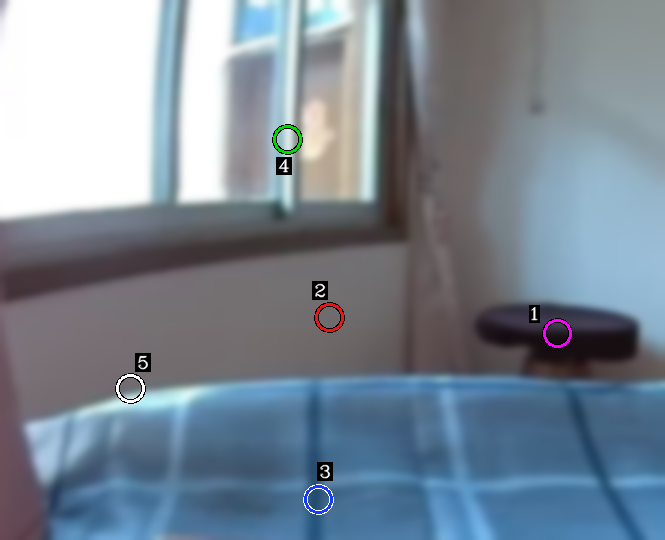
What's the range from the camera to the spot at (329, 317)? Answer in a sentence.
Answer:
The distance between the lens and the spot at (329, 317) is 2.09 metres.
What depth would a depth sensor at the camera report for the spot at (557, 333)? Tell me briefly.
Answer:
The scene depth at the spot at (557, 333) is 2.00 metres.
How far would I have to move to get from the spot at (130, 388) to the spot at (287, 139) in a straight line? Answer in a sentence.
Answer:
The estimated distance from the spot at (287, 139) to the spot at (130, 388) is 0.95 metres.
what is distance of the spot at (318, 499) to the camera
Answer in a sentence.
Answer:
In this image, the depth of the spot at (318, 499) is roughly 0.39 metres.
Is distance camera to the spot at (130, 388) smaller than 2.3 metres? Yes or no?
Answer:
yes
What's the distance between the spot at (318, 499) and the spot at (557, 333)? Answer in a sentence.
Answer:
The estimated distance from the spot at (557, 333) to the spot at (318, 499) is 1.79 metres.
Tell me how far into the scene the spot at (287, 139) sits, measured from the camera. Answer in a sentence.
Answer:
In this image, the depth of the spot at (287, 139) is roughly 1.95 metres.
